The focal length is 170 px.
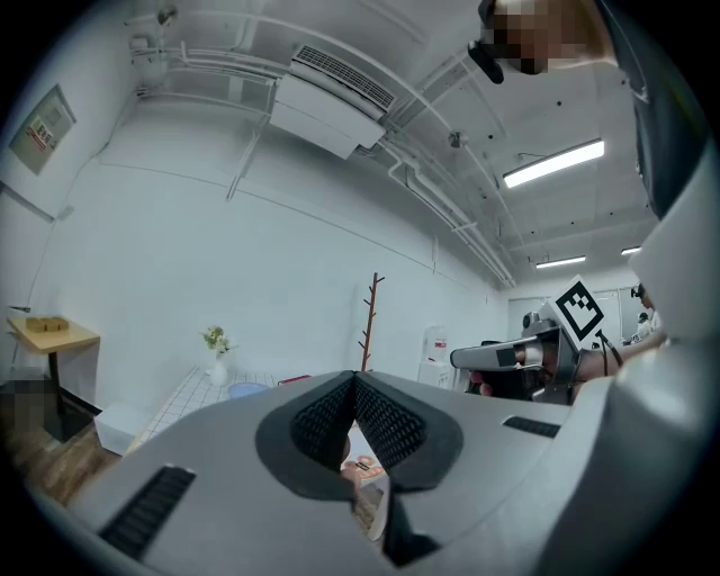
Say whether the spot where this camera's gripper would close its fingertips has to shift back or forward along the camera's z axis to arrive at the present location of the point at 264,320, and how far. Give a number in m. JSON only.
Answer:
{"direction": "forward", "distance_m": 1.044}

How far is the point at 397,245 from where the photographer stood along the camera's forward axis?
200.6 centimetres

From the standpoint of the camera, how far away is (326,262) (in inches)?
58.33

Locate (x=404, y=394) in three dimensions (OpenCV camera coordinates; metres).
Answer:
(0.025, 0.055, 0.076)

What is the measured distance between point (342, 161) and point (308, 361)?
2168 millimetres

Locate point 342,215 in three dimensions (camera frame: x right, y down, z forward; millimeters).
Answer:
(-136, -728, 1636)

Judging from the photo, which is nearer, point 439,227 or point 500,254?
point 439,227

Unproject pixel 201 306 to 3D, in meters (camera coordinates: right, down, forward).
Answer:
(-1.062, 0.135, 0.926)

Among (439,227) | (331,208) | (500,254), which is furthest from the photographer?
(500,254)

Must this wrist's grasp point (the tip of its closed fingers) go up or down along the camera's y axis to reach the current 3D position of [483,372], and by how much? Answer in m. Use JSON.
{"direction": "down", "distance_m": 0.050}

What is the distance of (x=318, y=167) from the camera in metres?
1.56

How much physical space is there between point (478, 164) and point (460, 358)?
85.19 inches

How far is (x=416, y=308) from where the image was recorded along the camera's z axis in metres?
2.05

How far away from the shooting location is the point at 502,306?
161.71 inches

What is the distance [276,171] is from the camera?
1312 mm

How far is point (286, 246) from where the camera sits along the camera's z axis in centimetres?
130.4

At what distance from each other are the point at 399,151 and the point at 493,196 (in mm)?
2421

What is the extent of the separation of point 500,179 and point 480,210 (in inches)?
48.69

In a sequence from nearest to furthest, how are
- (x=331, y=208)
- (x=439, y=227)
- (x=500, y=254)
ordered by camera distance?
(x=331, y=208) → (x=439, y=227) → (x=500, y=254)

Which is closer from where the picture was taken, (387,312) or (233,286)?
(233,286)

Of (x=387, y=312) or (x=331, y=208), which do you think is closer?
(x=331, y=208)

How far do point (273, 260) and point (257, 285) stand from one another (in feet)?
0.76

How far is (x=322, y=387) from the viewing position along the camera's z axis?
0.284ft

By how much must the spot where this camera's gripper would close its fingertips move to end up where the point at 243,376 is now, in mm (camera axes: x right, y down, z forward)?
(-755, 542, 817)

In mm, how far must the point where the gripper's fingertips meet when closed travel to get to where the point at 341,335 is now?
1421

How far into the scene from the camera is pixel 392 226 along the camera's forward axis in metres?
2.00

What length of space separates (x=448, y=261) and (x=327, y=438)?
3.08m
